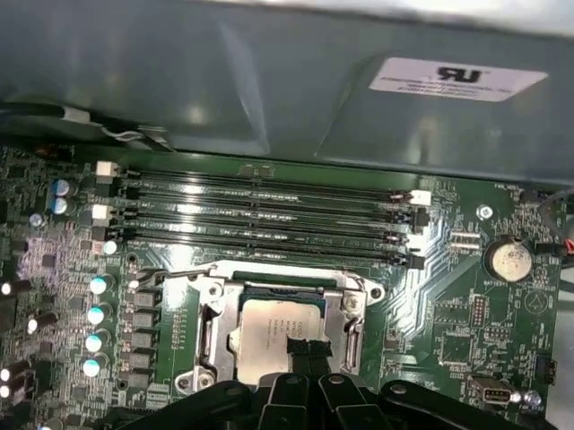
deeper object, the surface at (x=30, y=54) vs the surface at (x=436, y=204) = surface at (x=436, y=204)
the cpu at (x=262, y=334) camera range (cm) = 18
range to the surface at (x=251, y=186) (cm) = 18
